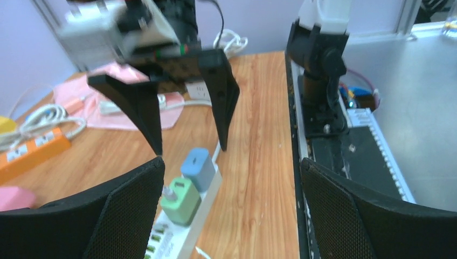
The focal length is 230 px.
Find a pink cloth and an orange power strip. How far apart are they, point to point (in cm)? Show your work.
Pink cloth: pixel (73, 89), depth ≈ 65.5 cm
Orange power strip: pixel (19, 159), depth ≈ 43.2 cm
Offset across the image ≈ 18.0 cm
Depth offset = 65.5 - 43.2 = 22.3 cm
Distance = √(offset across the image² + depth offset²) = √(18.0² + 22.3²) = 28.7 cm
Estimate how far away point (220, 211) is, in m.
0.32
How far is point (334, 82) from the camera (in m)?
0.39
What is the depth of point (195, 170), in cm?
28.2
